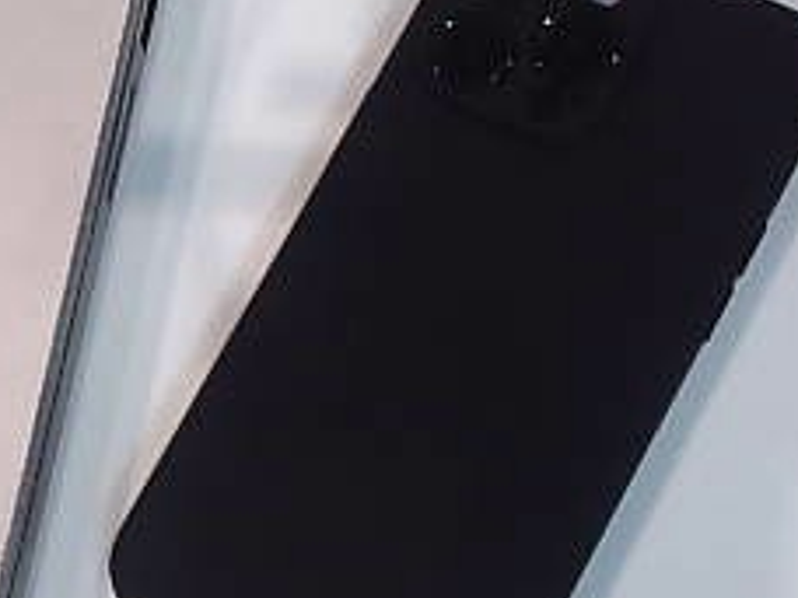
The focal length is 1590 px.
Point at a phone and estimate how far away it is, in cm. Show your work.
Pixel: (365, 526)
Endpoints: (290, 231), (655, 424)
Size in pixels = √((655 - 290)² + (424 - 231)²) = 413 px
Actual size ≈ 7.8 cm
Depth = focal length · actual size / size in pixels = 1590 · 7.8 / 413 = 30.0 cm
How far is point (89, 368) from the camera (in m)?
0.321
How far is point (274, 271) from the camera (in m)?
0.308
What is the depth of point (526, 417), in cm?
29.3
